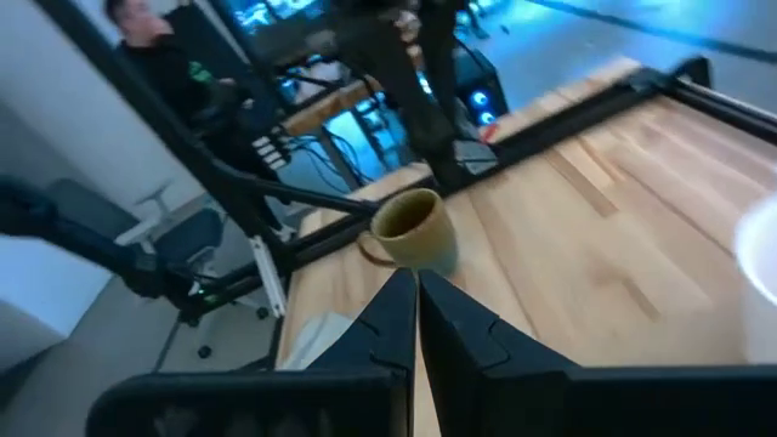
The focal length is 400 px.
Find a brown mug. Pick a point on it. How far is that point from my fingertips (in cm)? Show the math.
Where the fingertips would meet: at (425, 286), depth: about 10.9 cm
Brown mug: at (432, 249), depth: about 52.3 cm
Forward = object depth - fingertip depth = 52.3 - 10.9 = 41.4 cm
Right of the fingertips: about 5.0 cm
Down from the fingertips: about 2.2 cm
Distance = sqrt(forward^2 + right^2 + down^2) = sqrt(41.4^2 + 5.0^2 + 2.2^2) = 41.8 cm
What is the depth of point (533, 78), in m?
2.815
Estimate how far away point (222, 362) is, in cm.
214.0
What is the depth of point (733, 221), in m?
0.427
